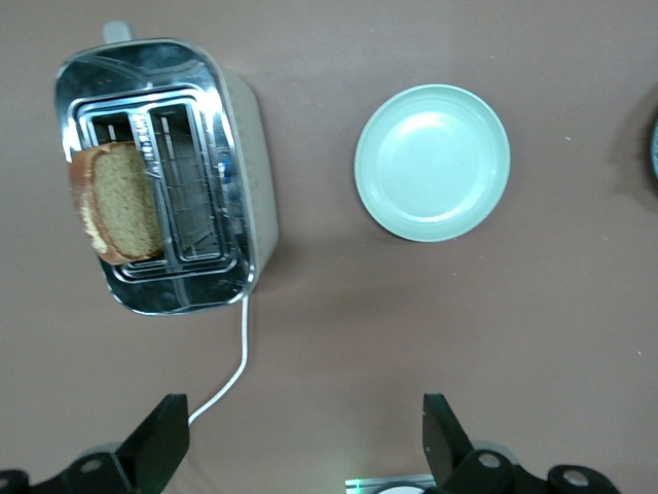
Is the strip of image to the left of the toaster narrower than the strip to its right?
yes
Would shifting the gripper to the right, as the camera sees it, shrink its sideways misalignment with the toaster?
no
